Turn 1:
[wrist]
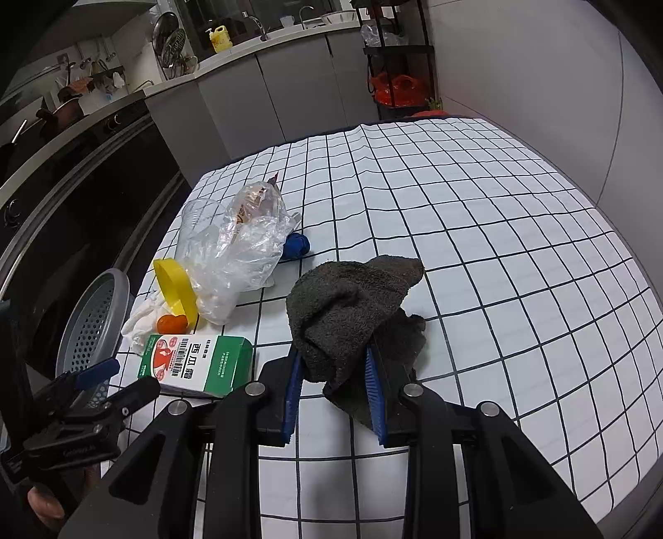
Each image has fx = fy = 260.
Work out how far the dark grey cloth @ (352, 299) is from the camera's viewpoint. 105 mm from the camera.
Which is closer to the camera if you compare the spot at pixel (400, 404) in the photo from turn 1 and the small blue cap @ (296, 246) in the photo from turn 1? The spot at pixel (400, 404) in the photo from turn 1, it seems.
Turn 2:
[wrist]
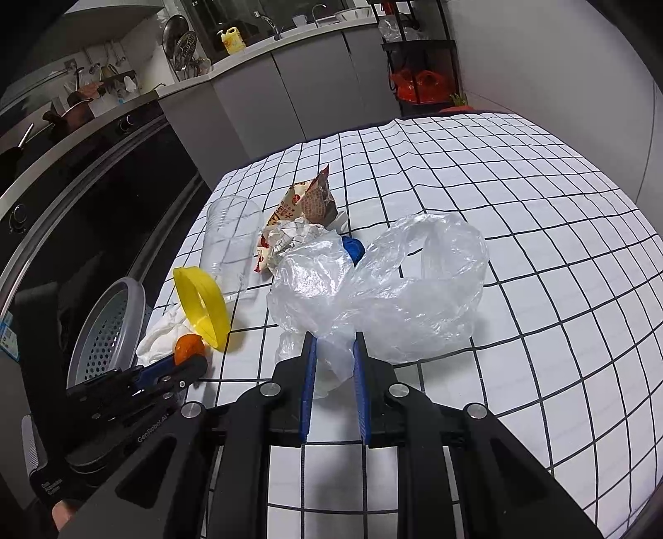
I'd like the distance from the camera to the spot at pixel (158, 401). I'd say 114 mm.
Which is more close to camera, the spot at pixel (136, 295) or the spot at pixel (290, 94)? Closer: the spot at pixel (136, 295)
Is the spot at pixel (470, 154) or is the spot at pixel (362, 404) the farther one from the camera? The more distant is the spot at pixel (470, 154).
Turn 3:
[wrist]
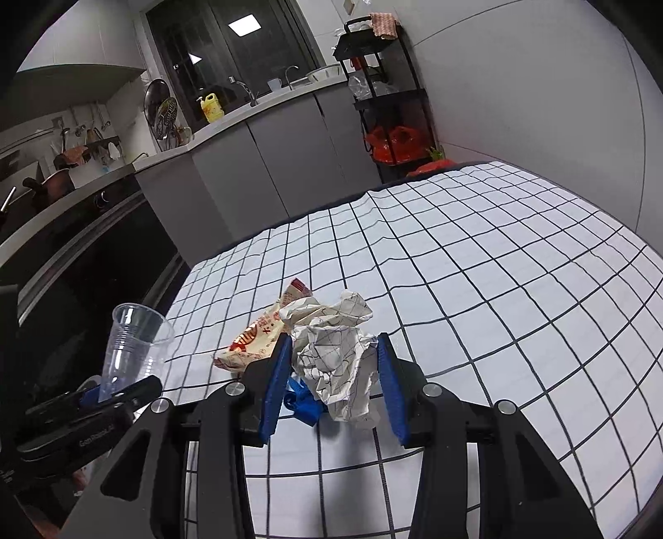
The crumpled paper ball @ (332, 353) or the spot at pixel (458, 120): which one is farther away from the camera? Probably the spot at pixel (458, 120).
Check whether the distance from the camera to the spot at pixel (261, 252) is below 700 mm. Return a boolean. true
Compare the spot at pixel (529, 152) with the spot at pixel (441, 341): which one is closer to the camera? Should be the spot at pixel (441, 341).
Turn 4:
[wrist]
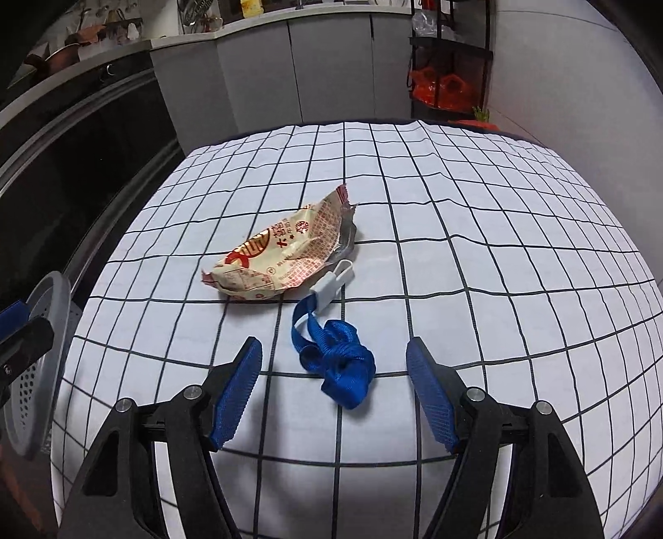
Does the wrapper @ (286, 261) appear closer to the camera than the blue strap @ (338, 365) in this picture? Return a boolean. false
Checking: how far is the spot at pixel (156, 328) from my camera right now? 152 mm from the camera.
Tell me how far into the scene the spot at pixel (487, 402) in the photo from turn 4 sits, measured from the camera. I'd say 66 mm.
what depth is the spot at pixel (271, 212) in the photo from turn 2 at It's about 321 mm away.
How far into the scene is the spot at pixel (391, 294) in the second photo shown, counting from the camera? I'd estimate 127 mm.
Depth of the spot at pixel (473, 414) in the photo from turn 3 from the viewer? It's about 67 mm away.
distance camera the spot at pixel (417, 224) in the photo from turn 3 That's 311 mm.
